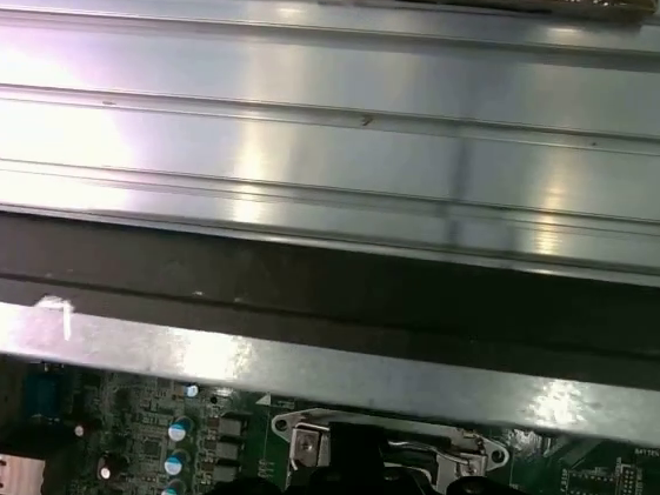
what is distance between the point at [279, 422] and the point at [93, 374]
Give it in millimeters. Leave out the unit.
=> 91
please estimate depth for the point at [262, 455]
Give it in millimeters. Leave out the unit.
=> 206
For this image, determine the depth of the point at [26, 179]. Give it in millimeters. Leave out the unit.
=> 242
Depth estimate for the point at [93, 374], please. Give it in millimeters. Leave out the unit.
=> 215
